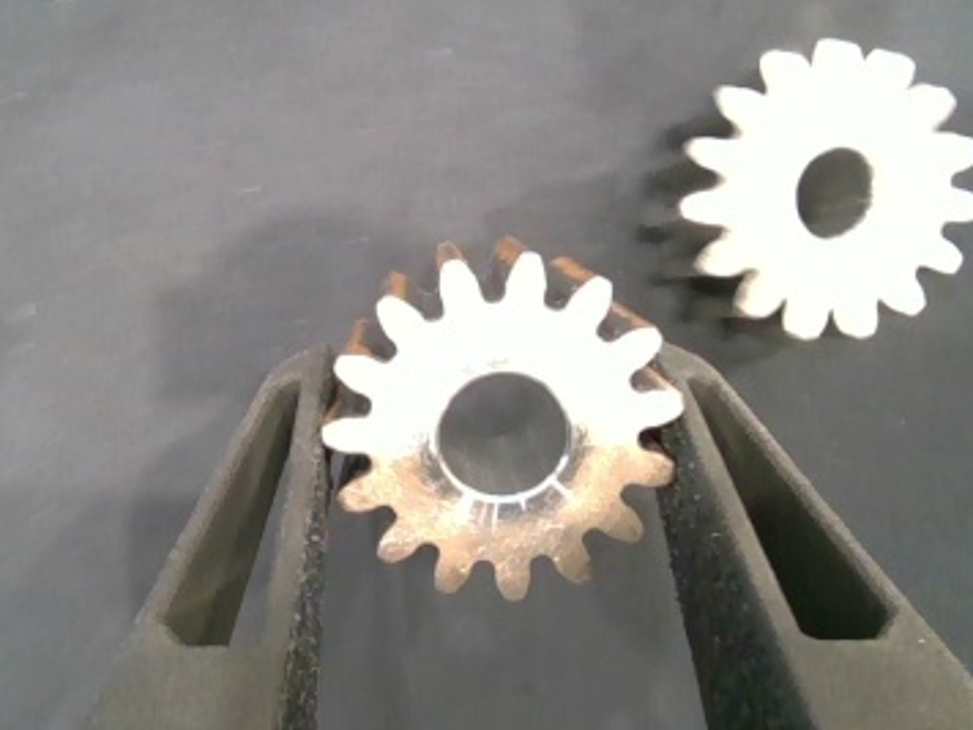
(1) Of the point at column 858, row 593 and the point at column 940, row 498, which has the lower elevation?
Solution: point at column 940, row 498
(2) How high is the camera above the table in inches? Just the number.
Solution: 7.1
